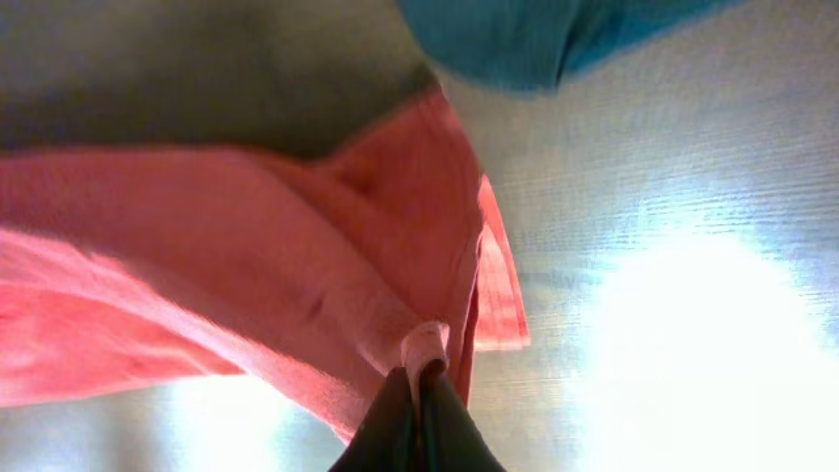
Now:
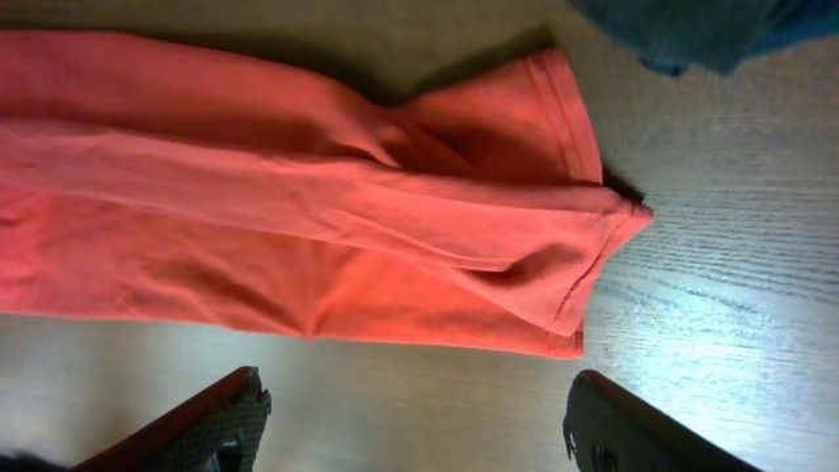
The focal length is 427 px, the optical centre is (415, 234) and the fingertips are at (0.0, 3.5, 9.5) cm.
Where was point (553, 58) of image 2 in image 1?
[434, 94]
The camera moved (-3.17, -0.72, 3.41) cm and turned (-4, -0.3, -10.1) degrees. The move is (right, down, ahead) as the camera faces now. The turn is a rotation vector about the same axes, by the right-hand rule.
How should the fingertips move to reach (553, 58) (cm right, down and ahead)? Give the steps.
Same point in image 1: (434, 94)
Lens distortion: small
With the camera's turn undone = (434, 94) rotated by (4, 0.3, 10.1) degrees = (464, 66)
Shift in x = 464 − 553 = -89 px
Pixels from centre = 464 − 415 = 49 px
Depth = (focal length × move right − pixels from centre × move ahead) ÷ shift = (427 × (-3.17) − 49 × 3.41) ÷ (-89) = (-1353.59 − 167.09) ÷ (-89) = -1520.68 ÷ (-89) = 17.1 cm
Right of the camera = (x − centre x) × depth ÷ focal length = (553 − 415) × 17.1 ÷ 427 = 5.5 cm
Down from the camera = (y − centre y) × depth ÷ focal length = (58 − 234) × 17.1 ÷ 427 = -7.0 cm
From the fingertips = (right, down, depth) − fingertips = (5.5, -7.0, 17.1) − (0.0, 3.5, 9.5) = (5.5, -10.5, 7.6) cm
Between the fingers? no
